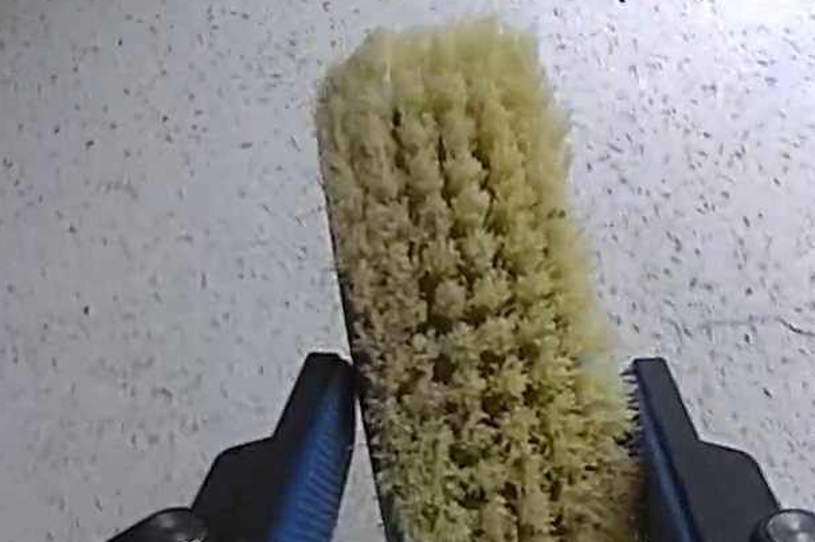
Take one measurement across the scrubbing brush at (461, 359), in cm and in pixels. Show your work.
Actual size: about 3.2 cm
Opposite edges: (363, 378), (607, 332)
Apparent size = sqrt((607 - 363)^2 + (378 - 332)^2) = 248 px
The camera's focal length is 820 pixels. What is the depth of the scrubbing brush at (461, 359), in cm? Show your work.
Depth = focal length * actual size / apparent size = 820 * 3.2 / 248 = 10.6 cm
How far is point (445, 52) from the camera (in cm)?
11.4
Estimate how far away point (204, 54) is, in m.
0.27
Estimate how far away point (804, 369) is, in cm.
23.2
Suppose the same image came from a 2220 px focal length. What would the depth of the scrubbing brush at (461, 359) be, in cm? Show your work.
Depth = focal length * actual size / apparent size = 2220 * 3.2 / 248 = 28.6 cm
